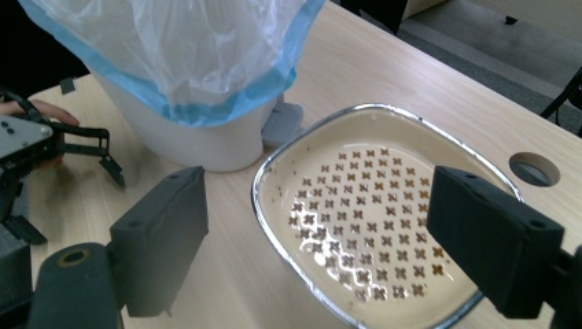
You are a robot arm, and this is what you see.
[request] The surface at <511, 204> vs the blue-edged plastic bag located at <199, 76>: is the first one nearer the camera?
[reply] yep
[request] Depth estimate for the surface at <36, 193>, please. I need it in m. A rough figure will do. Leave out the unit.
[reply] 0.37
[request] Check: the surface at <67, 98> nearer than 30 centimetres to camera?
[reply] nope
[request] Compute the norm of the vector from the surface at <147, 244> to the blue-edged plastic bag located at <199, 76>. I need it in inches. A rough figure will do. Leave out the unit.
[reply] 7
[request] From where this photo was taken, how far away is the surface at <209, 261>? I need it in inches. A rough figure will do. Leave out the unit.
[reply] 12
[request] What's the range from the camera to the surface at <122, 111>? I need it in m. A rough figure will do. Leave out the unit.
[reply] 0.33
